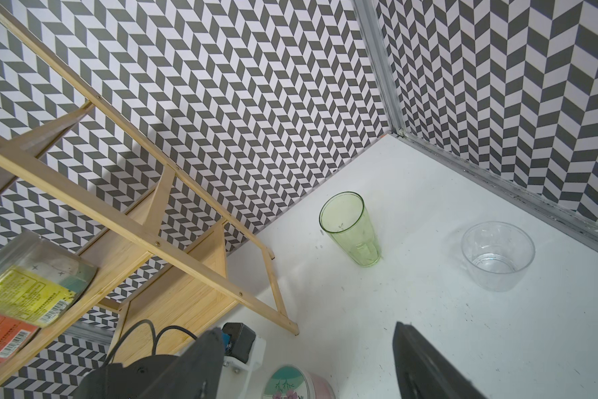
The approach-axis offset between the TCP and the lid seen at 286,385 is 4 in.
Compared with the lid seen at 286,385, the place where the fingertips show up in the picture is higher.
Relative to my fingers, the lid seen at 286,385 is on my left.
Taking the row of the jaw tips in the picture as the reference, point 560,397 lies below it.
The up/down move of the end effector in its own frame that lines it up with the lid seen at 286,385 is 10 in down.
